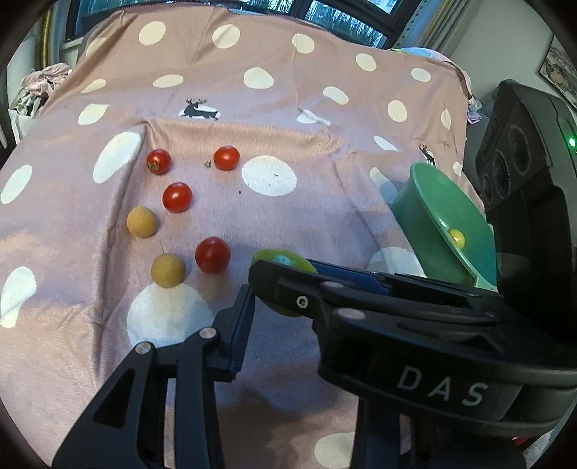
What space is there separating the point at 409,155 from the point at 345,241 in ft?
1.338

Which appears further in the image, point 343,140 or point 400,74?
point 400,74

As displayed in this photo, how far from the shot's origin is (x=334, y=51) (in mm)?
442

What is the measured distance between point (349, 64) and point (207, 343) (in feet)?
2.219

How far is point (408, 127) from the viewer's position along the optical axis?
50.6 centimetres

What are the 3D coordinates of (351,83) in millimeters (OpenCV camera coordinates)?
(165, -409, 473)

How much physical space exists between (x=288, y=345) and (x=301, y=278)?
85 mm

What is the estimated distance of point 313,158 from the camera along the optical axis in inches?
11.44

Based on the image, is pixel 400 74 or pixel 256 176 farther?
pixel 400 74

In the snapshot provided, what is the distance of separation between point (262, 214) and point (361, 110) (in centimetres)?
45.0

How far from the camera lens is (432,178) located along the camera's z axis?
27.9cm

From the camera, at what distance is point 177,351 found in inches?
2.55

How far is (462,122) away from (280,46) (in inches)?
24.49

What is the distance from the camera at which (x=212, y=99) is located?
322 millimetres

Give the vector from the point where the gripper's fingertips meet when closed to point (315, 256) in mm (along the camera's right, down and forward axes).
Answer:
(24, -17, 70)

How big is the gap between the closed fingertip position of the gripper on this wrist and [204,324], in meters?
0.066

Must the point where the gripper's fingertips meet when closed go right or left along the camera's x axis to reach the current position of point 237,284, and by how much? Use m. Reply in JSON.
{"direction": "left", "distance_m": 0.040}

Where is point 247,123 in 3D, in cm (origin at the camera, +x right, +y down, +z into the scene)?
(-5.3, -14.2, 25.0)

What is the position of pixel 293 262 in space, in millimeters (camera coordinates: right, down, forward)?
(2, 14, 113)

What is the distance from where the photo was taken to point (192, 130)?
0.224 meters

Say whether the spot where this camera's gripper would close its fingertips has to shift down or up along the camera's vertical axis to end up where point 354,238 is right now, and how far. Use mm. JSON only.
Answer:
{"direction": "up", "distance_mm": 32}

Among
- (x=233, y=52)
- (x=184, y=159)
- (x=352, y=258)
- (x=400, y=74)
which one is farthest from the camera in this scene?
(x=400, y=74)

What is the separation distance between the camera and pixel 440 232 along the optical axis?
0.556 ft

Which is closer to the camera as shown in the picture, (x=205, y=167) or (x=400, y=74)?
(x=205, y=167)

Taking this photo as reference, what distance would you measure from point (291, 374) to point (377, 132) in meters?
0.520

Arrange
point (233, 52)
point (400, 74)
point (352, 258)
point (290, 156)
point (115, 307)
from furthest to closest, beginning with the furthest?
point (400, 74)
point (233, 52)
point (290, 156)
point (352, 258)
point (115, 307)

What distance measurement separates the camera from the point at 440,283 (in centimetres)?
10.8
